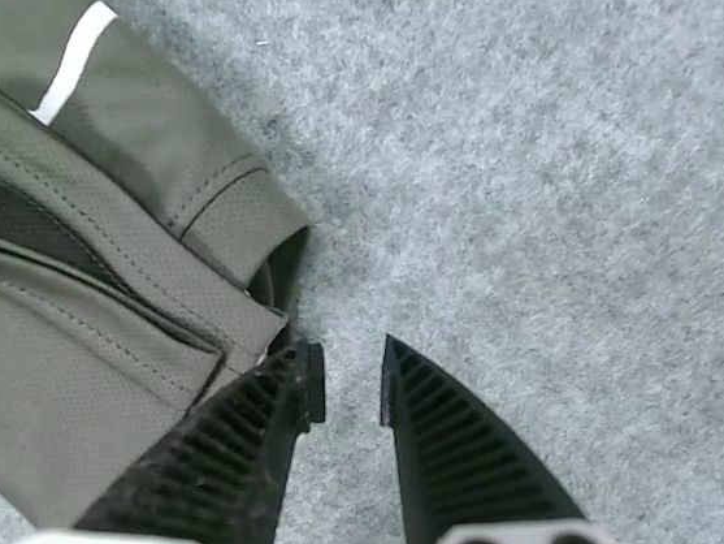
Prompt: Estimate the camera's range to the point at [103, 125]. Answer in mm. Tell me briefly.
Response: In this image, the depth of the point at [103, 125] is roughly 153 millimeters.

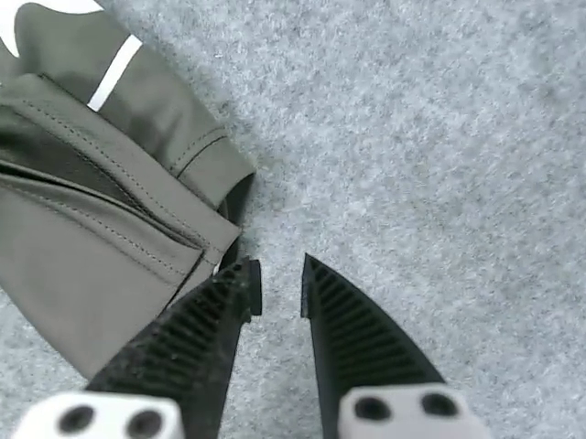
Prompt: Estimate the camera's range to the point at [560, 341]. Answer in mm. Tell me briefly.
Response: In this image, the depth of the point at [560, 341] is roughly 232 millimeters.

